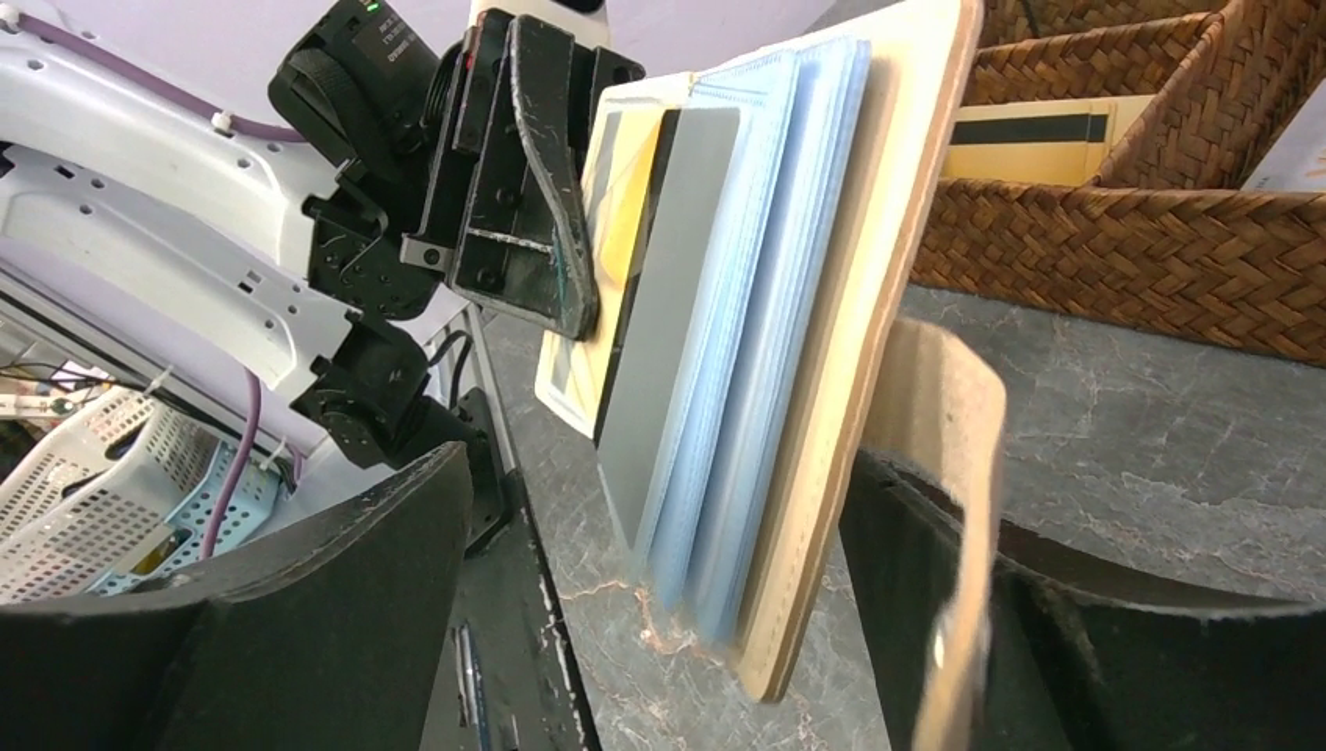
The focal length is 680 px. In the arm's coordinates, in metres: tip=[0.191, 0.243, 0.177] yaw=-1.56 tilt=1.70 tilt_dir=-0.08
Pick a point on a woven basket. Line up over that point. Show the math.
Woven basket: at (1153, 251)
Where the gripper would land: (922, 713)
Error right in the picture ≈ 0.139 m
Error up in the picture ≈ 0.109 m
Picture right, in the arm's axes = (cos(yaw), sin(yaw)) = (cos(-1.56), sin(-1.56)) = (0.011, -1.000)
Picture up, in the arm's axes = (-sin(yaw), cos(yaw)) = (1.000, 0.011)
Move = error right * picture right + error up * picture up = 0.139 * (0.011, -1.000) + 0.109 * (1.000, 0.011) = (0.111, -0.138) m
New position = tip + move = (0.191, 0.243) + (0.111, -0.138) = (0.302, 0.105) m
Distance to move = sqrt(0.111^2 + (-0.138)^2) = 0.177 m
Lined up before the move (within 0.02 m)? 0.177 >= 0.02, so no
